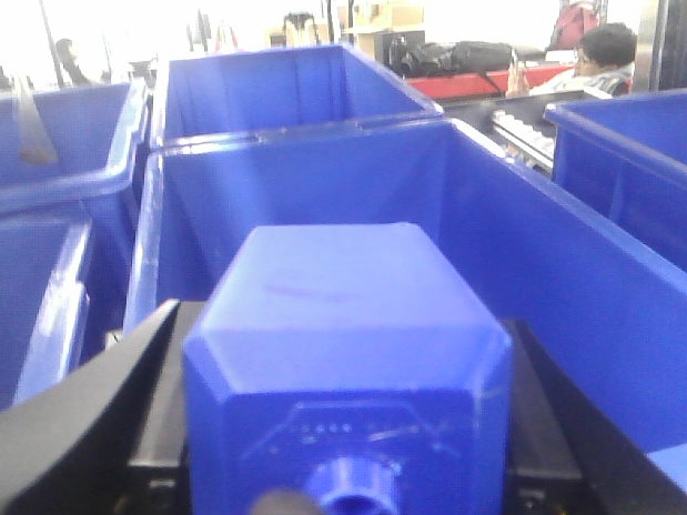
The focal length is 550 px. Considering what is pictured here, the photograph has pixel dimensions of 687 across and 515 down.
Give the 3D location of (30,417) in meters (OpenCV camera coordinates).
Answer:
(-0.041, 0.021, 0.072)

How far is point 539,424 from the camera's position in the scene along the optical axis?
84 millimetres

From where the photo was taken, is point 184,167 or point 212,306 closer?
point 212,306

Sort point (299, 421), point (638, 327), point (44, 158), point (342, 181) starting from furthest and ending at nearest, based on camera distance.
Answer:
point (44, 158), point (342, 181), point (638, 327), point (299, 421)

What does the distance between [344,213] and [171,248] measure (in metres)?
0.24

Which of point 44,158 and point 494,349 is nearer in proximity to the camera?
point 494,349

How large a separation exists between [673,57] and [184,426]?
118.2 centimetres

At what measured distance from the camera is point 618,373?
0.41m

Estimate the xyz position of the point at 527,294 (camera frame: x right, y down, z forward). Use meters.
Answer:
(0.171, 0.034, 0.514)

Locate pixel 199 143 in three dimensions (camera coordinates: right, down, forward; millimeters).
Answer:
(-158, -124, 591)

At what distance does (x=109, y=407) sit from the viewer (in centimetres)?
7.6

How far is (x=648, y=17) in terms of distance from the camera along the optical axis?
1002 mm

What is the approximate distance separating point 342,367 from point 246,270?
0.04 metres

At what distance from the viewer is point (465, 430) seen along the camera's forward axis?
69mm

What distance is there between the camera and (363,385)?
68 millimetres

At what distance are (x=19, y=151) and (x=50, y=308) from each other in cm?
46.5

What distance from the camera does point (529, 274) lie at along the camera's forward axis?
0.51 metres

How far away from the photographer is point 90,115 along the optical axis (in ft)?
2.42

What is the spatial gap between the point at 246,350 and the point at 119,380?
0.91 inches

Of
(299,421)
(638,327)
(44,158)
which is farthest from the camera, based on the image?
(44,158)

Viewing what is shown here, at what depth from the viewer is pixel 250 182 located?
604mm

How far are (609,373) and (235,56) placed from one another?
837 mm
